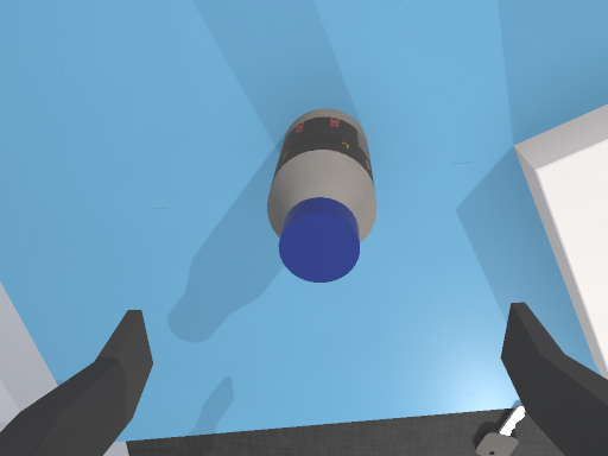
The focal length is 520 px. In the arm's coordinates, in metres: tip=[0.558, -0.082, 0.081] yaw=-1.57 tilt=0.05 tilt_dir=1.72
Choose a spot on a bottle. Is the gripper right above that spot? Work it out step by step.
Bottle: pixel (322, 196)
Going straight down, the gripper lands at: (328, 249)
Offset right in the image ≈ -0.002 m
Offset up in the image ≈ 0.015 m
Image right, in the arm's axes = (cos(yaw), sin(yaw)) = (cos(-1.57), sin(-1.57)) = (0.001, -1.000)
Image up, in the arm's axes = (-sin(yaw), cos(yaw)) = (1.000, 0.001)
Move = offset right × image right + offset up × image up = -0.002 × (0.001, -1.000) + 0.015 × (1.000, 0.001) = (0.015, 0.002) m
Goal = tip + move = (0.558, -0.082) + (0.015, 0.002) = (0.573, -0.080) m
Distance to move = √(0.015² + 0.002²) = 0.015 m
Lined up (within 0.02 m)? 0.015 < 0.02, so yes
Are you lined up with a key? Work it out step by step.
Key: pixel (500, 437)
Going straight down, the gripper lands at: (328, 249)
Offset right in the image ≈ 0.119 m
Offset up in the image ≈ -0.218 m
Image right, in the arm's axes = (cos(yaw), sin(yaw)) = (cos(-1.57), sin(-1.57)) = (0.001, -1.000)
Image up, in the arm's axes = (-sin(yaw), cos(yaw)) = (1.000, 0.001)
Move = offset right × image right + offset up × image up = 0.119 × (0.001, -1.000) + (-0.218) × (1.000, 0.001) = (-0.218, -0.119) m
Goal = tip + move = (0.558, -0.082) + (-0.218, -0.119) = (0.340, -0.201) m
Distance to move = √((-0.218)² + (-0.119)²) = 0.248 m
Lined up (within 0.02 m)? 0.248 ≥ 0.02, so no
